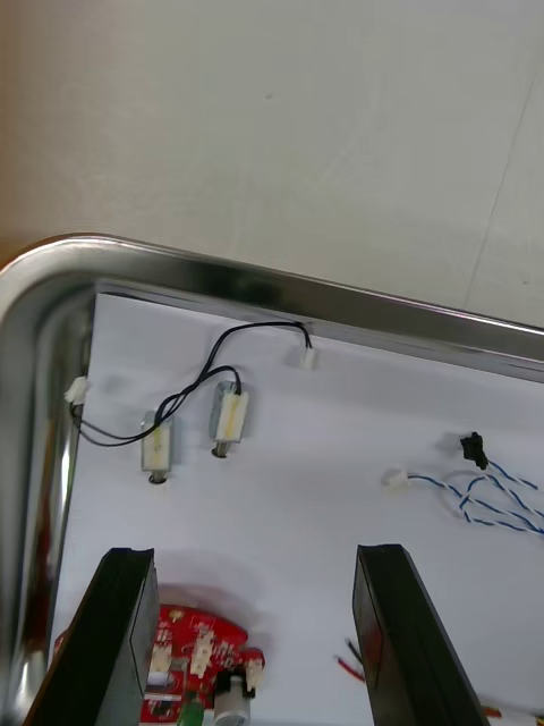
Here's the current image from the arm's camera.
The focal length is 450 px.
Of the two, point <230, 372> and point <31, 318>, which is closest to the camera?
point <31, 318>
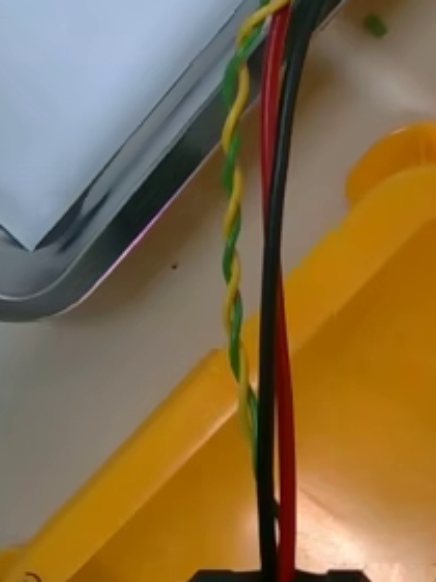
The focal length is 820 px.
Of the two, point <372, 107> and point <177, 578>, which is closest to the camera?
point <372, 107>
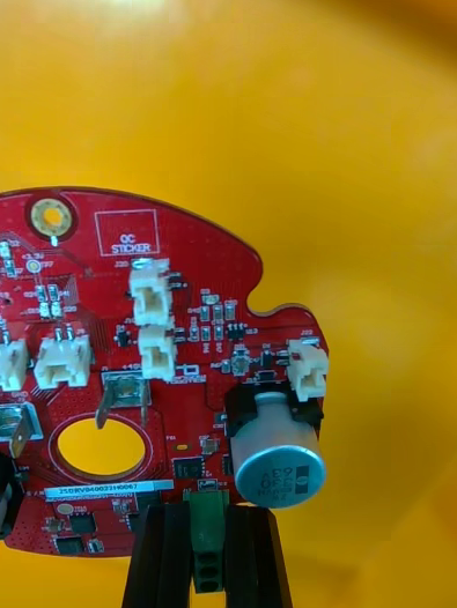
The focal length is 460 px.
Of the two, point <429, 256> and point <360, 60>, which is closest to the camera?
point <360, 60>
